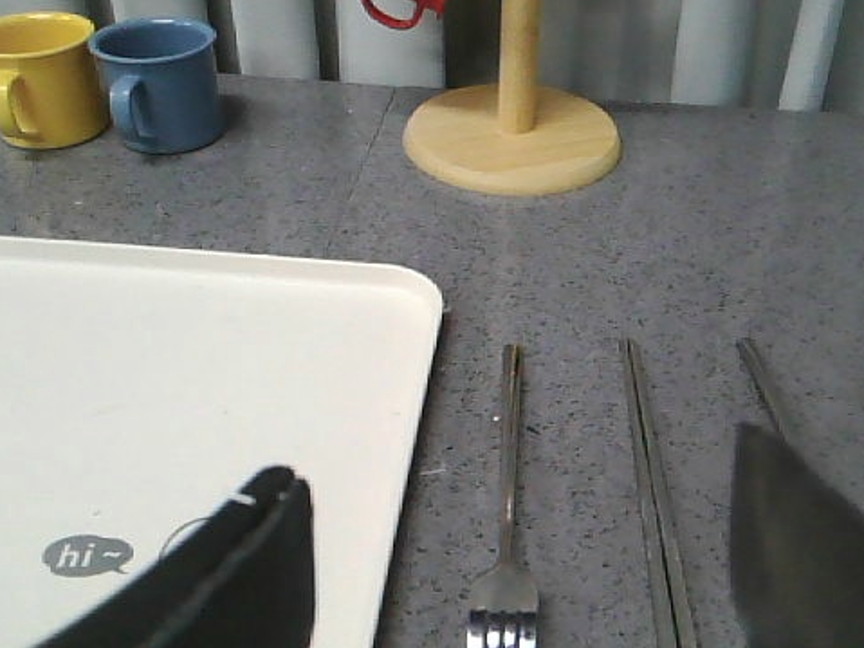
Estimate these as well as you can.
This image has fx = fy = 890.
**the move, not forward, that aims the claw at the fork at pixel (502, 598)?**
left: 0.3 inches, then down: 5.9 inches

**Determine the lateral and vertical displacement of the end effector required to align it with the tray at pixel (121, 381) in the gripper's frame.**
left: 7.1 inches, then down: 4.5 inches

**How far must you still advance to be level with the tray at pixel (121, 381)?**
about 10.4 inches

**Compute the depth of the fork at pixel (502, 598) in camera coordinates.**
about 12.7 inches

